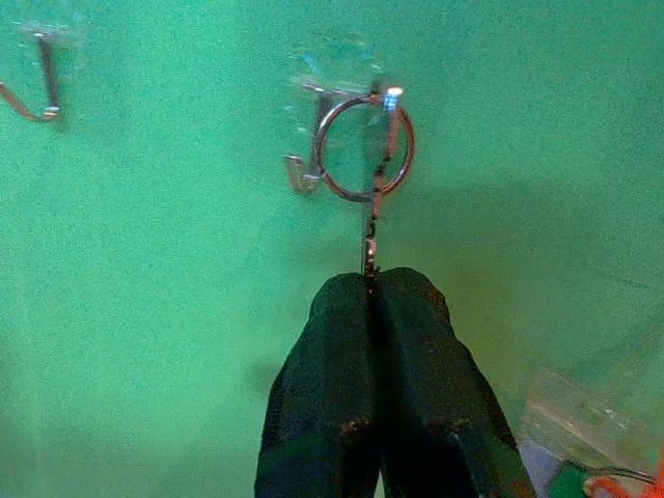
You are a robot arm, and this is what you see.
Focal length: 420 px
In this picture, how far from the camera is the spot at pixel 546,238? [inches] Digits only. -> 4.0
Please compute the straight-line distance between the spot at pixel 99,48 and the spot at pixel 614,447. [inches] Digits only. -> 7.2
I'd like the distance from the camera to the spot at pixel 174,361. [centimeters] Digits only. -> 15.6
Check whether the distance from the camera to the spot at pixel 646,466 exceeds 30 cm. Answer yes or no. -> no
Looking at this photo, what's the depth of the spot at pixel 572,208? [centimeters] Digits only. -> 9.9
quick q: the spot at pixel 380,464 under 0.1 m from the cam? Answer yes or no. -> yes
